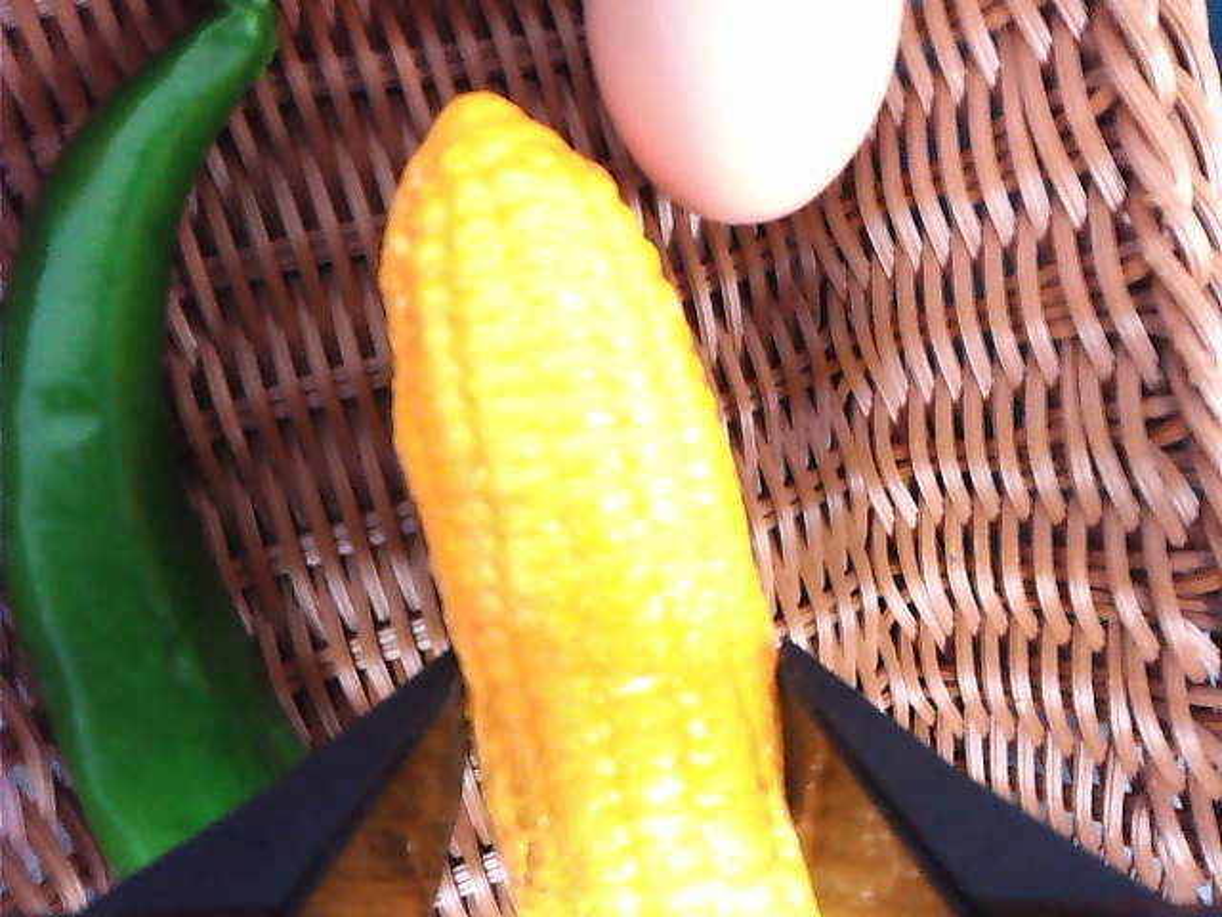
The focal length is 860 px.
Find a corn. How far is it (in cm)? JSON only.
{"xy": [575, 537], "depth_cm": 10.2}
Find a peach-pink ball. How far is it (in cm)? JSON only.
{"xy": [745, 86], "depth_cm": 11.5}
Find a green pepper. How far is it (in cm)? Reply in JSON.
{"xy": [96, 518], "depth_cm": 11.2}
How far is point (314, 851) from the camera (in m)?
0.074
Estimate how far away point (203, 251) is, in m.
0.136
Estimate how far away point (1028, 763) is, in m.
0.150
